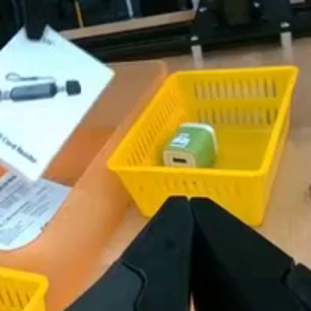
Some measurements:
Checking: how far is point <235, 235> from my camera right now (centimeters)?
approx. 8.7 cm
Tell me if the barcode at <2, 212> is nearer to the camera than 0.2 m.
no
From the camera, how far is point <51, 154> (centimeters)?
approx. 38.0 cm
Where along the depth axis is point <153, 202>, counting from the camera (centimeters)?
approx. 37.0 cm
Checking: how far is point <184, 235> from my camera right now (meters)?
approx. 0.088 m
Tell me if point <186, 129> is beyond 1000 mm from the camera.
no
